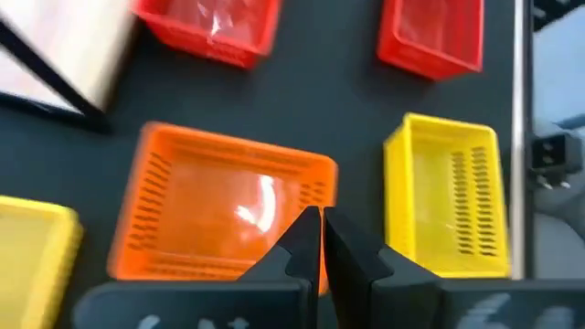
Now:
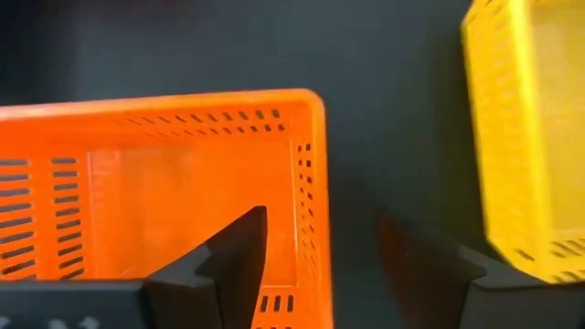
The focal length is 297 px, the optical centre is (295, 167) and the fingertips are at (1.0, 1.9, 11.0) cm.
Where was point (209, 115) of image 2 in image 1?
[271, 157]
